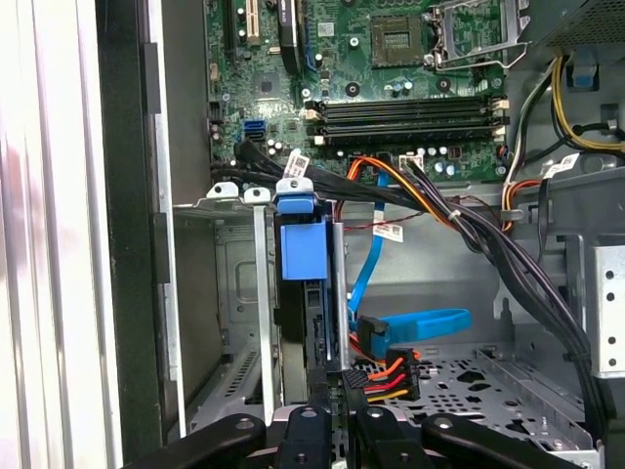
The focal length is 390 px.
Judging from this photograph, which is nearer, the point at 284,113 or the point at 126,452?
the point at 126,452

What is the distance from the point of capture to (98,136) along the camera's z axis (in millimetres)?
346

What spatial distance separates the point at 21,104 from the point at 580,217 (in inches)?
17.89

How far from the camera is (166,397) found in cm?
17.4

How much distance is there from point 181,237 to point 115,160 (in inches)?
3.37

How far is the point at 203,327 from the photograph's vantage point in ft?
0.921

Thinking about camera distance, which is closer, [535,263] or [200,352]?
[535,263]

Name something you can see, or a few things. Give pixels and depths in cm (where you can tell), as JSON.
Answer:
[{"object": "blue data cable", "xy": [410, 323]}, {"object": "drive cage", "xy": [220, 293], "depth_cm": 33.9}, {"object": "disk", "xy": [301, 248], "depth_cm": 18.2}, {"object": "power plug", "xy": [409, 372]}]

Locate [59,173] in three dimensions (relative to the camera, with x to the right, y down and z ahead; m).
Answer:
(-0.228, -0.059, 0.348)

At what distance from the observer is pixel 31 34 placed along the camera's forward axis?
347 millimetres

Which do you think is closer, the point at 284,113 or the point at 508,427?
the point at 508,427

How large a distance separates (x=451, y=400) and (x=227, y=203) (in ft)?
0.633

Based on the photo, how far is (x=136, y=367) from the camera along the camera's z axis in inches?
6.66

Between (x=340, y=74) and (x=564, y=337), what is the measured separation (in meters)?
0.248

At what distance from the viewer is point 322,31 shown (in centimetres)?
32.0

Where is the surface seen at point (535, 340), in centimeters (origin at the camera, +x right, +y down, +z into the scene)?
(17.2, 7.8, 29.4)

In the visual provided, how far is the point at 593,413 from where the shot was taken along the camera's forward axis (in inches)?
7.72

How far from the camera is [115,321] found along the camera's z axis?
6.65 inches
